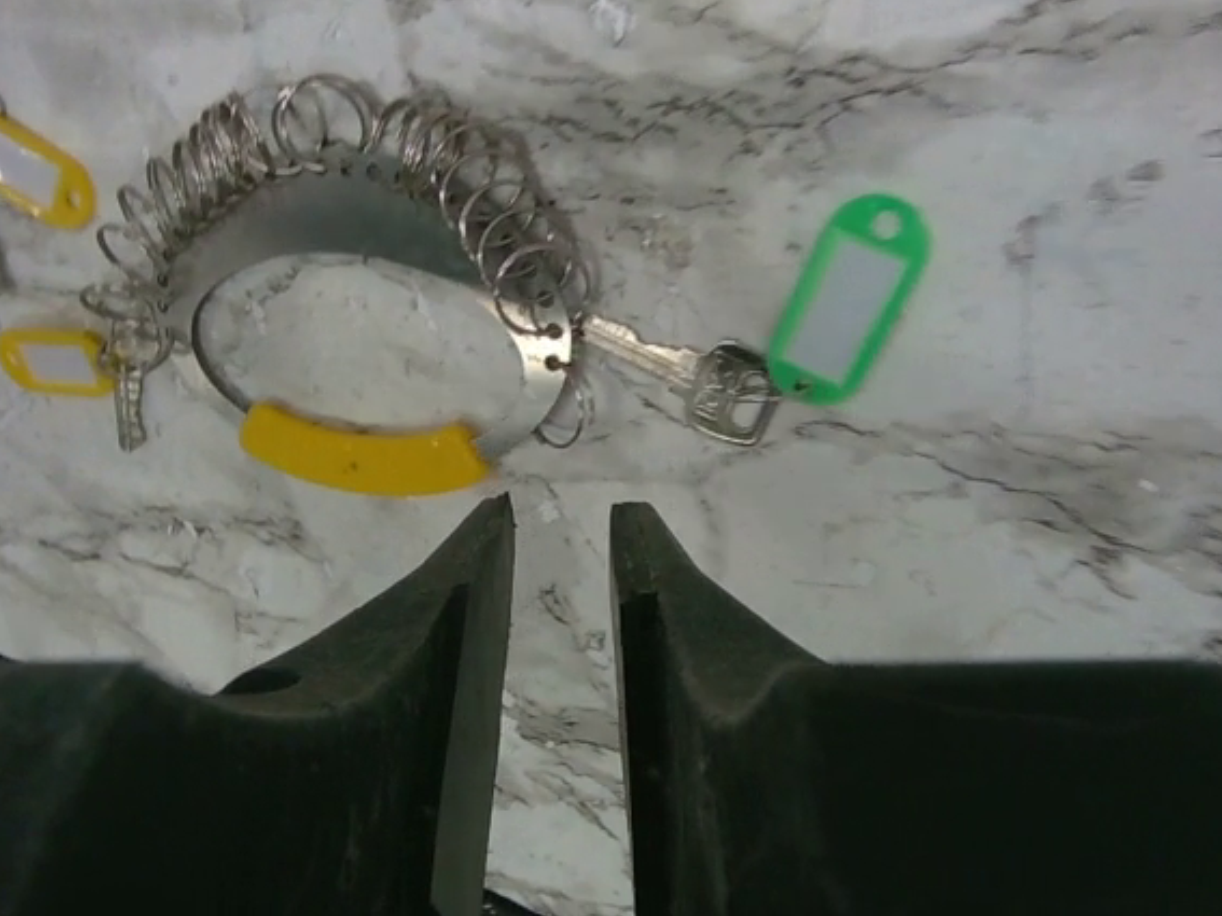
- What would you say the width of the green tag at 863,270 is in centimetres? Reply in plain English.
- It measures about 2.2 cm.
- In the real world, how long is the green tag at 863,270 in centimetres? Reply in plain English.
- I'd say 4.8 cm.
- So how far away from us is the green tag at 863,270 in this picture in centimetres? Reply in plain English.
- I'd say 18.2 cm.
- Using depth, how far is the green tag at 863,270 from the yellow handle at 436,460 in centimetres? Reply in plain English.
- I get 12.0 cm.
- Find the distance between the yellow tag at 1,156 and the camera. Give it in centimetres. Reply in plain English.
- Its depth is about 25.0 cm.
